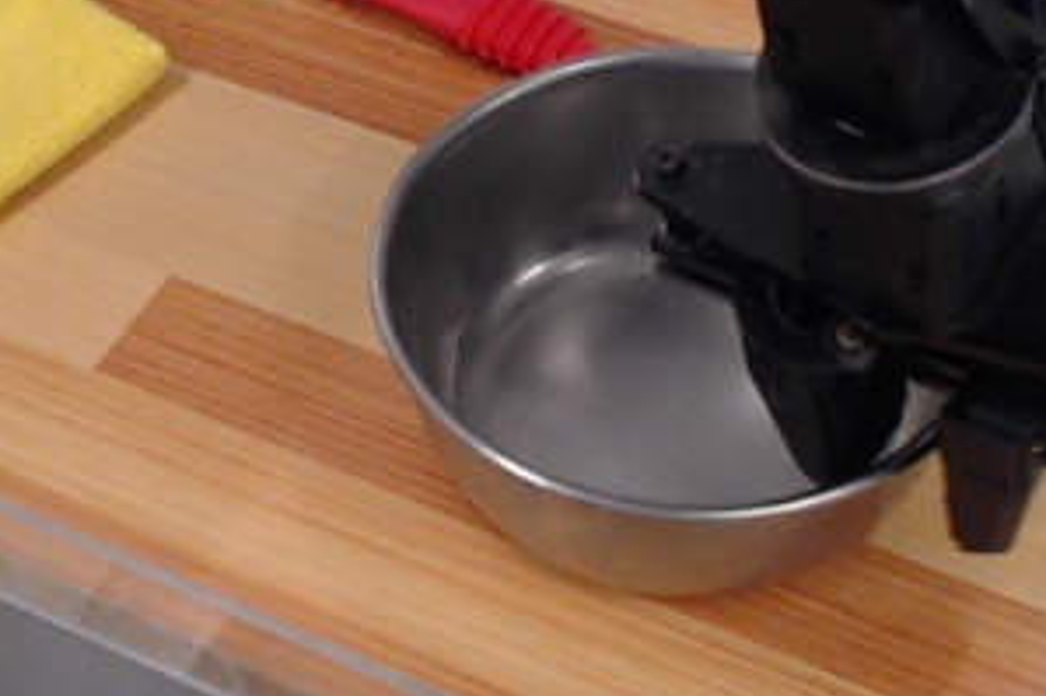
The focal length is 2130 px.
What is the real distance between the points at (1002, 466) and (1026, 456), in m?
0.006
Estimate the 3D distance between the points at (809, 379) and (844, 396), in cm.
2.0
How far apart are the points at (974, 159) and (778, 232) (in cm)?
6.0
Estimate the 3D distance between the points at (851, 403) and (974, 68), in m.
0.11
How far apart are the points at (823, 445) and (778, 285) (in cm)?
3.8
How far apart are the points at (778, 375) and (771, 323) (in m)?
0.01
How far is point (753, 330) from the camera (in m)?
0.36
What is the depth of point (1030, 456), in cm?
33.6
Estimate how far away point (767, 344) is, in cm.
35.8
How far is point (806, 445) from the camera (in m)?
0.38
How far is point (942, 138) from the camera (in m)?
0.29
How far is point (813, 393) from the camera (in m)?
0.37
